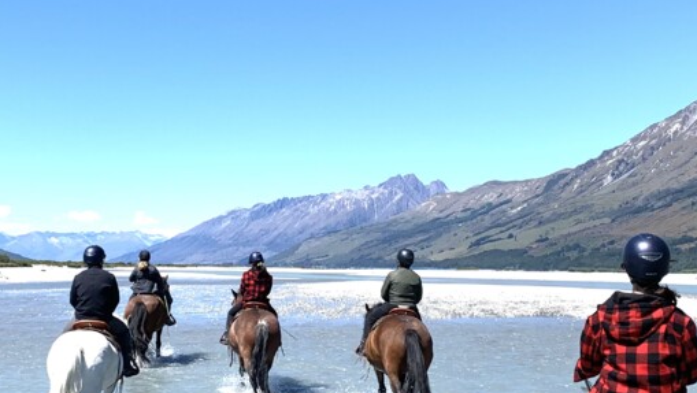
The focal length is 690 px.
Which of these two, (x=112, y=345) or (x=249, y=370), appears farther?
(x=249, y=370)

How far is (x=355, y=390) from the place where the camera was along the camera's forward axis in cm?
1770

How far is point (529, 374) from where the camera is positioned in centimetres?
2025

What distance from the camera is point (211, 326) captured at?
34100mm

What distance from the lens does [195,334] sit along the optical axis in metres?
30.4

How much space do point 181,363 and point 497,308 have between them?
94.5ft

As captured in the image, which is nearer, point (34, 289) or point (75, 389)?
point (75, 389)

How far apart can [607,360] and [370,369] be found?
15.3m

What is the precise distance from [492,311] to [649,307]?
39204mm

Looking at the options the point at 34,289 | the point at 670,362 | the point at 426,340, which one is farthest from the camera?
the point at 34,289

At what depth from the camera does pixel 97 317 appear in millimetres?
12490

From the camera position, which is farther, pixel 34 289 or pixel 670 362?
pixel 34 289

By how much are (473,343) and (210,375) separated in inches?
473

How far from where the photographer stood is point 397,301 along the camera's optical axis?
15089 millimetres

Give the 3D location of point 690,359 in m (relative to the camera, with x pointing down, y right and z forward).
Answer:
(1.37, 2.85, 5.88)

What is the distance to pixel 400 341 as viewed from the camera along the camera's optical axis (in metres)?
13.8

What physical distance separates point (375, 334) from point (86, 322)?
603 centimetres

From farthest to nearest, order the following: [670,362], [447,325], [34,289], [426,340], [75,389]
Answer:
[34,289] → [447,325] → [426,340] → [75,389] → [670,362]

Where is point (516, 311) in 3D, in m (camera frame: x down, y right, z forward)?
(7.40, 10.66, 44.31)

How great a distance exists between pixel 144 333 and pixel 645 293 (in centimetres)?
1779

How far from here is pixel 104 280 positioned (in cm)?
1266

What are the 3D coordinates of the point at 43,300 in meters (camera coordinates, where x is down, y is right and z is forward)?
(7.77, -22.69, 49.83)

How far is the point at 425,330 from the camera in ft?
45.7
